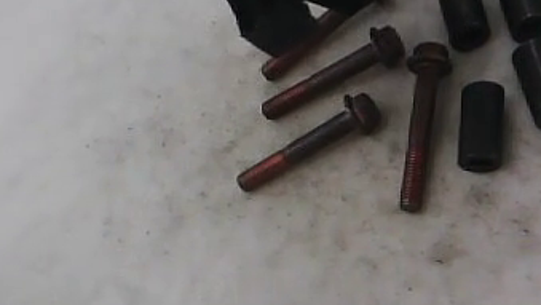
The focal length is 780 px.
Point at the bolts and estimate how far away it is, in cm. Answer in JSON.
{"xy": [420, 126], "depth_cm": 33.3}
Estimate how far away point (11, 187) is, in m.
0.444
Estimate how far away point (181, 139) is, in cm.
40.3
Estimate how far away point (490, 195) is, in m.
0.321
